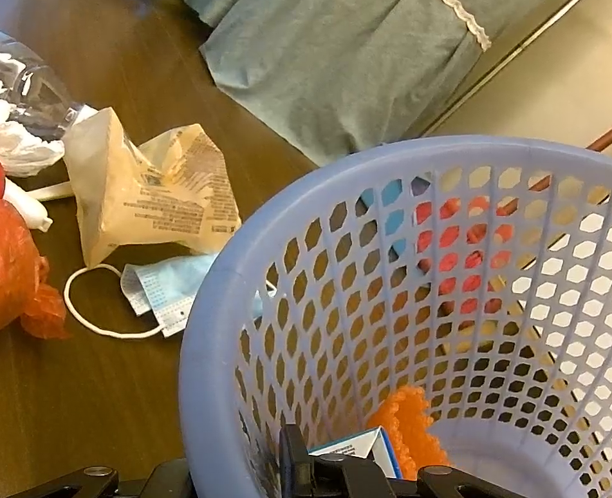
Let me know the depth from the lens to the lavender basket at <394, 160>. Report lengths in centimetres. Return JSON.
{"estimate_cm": 20.0}
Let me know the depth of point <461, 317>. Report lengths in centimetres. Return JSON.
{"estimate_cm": 24.2}
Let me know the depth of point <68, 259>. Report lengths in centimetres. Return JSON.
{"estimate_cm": 25.1}
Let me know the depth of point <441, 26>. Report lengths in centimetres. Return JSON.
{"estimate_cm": 70.3}
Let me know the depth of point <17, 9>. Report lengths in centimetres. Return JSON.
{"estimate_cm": 44.0}
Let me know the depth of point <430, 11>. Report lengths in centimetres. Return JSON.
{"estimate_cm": 69.3}
